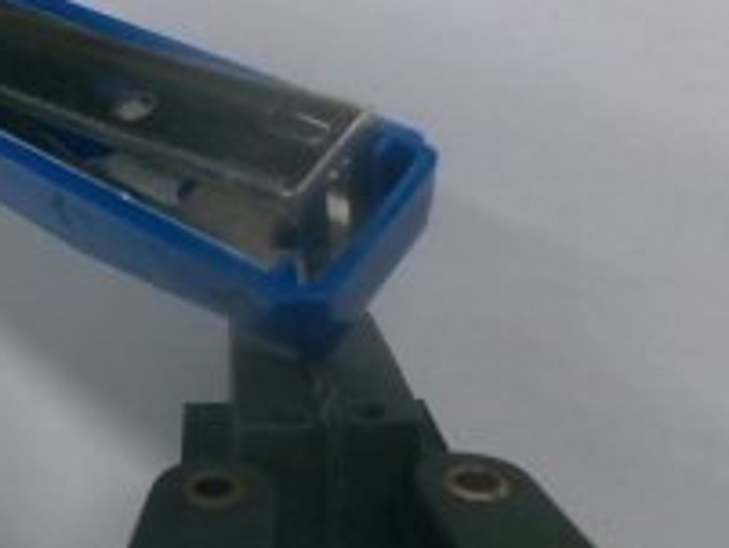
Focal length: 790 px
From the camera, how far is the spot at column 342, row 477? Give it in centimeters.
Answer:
7.5
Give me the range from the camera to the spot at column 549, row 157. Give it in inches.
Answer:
6.1
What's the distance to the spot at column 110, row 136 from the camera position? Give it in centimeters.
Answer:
8.0
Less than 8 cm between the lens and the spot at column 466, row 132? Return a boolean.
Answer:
False
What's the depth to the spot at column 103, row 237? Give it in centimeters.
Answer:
8.0
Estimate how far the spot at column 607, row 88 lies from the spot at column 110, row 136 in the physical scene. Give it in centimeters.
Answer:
11.5
